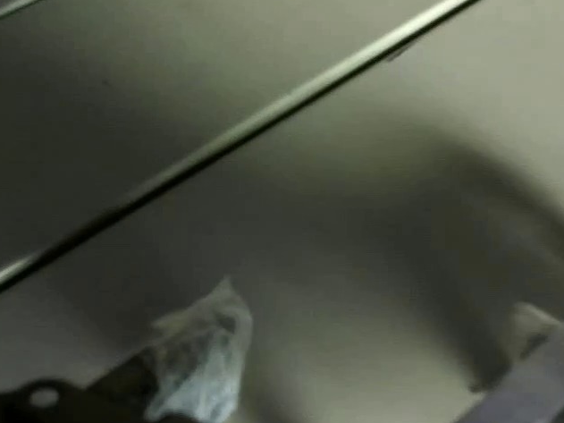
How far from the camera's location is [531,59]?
0.213m

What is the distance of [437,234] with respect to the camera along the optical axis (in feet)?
0.582

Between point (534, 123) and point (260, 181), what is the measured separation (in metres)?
0.082

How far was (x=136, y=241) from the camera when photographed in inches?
6.74

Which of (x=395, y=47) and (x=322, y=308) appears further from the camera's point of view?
(x=395, y=47)

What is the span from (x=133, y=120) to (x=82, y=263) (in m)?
0.049

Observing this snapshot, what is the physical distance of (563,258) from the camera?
0.176 metres

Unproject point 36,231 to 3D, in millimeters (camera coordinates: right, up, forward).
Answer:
(-66, -5, 171)

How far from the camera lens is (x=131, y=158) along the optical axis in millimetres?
186

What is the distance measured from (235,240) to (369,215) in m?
0.037

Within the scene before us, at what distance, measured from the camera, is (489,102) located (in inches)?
8.01

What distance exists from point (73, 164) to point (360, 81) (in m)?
0.090

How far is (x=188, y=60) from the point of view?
0.207 m

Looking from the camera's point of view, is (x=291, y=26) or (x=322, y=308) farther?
(x=291, y=26)

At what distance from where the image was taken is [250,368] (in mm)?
153

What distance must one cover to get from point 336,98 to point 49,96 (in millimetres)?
87

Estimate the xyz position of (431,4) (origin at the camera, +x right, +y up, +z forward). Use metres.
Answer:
(0.048, 0.068, 0.224)

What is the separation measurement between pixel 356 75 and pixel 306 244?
64mm

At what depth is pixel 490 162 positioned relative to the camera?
0.628 feet

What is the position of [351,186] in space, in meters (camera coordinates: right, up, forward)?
(0.019, 0.007, 0.185)
